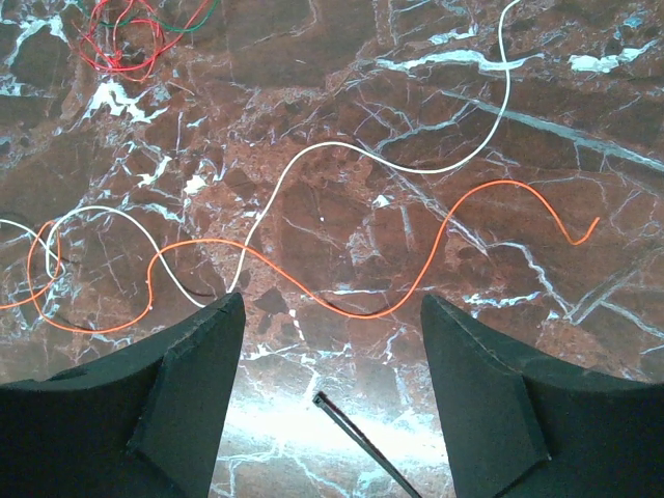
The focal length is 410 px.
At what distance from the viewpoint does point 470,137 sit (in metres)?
0.315

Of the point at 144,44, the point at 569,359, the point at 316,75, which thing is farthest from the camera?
the point at 144,44

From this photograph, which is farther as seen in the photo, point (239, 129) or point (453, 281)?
point (239, 129)

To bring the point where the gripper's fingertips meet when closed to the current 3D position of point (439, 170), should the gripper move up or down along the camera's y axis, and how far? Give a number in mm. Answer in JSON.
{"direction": "up", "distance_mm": 79}

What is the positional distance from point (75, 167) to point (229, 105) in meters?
0.176

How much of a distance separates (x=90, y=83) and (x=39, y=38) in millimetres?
81

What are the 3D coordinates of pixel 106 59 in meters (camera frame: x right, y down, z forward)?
(-0.224, -0.189, 0.394)

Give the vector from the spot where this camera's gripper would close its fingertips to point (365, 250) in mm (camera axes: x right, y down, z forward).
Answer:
(31, -19, 185)

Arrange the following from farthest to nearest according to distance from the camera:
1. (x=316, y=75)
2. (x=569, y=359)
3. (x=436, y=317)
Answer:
(x=316, y=75), (x=569, y=359), (x=436, y=317)

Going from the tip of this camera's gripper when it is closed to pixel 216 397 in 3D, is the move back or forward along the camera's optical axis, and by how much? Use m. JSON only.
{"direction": "back", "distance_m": 0.035}

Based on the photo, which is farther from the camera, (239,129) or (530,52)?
(239,129)

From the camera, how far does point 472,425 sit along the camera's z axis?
0.067 m

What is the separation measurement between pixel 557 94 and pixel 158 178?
0.344 m

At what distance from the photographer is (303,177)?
1.135 feet

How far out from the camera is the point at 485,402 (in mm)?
61

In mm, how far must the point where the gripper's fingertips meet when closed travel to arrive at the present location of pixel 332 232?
194

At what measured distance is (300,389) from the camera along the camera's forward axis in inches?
13.58

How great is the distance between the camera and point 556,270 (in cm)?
30.0

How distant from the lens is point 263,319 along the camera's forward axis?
35.4 centimetres

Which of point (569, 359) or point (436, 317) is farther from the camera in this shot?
point (569, 359)

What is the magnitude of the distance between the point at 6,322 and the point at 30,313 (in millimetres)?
33

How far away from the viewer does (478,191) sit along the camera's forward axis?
31.3cm

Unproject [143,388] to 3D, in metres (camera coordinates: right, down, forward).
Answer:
(-0.034, 0.025, 0.073)

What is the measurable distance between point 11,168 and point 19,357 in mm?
197

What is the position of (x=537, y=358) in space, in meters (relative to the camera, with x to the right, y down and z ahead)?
(0.042, 0.022, 0.084)

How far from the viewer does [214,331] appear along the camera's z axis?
0.368 feet

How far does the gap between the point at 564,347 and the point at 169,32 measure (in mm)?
434
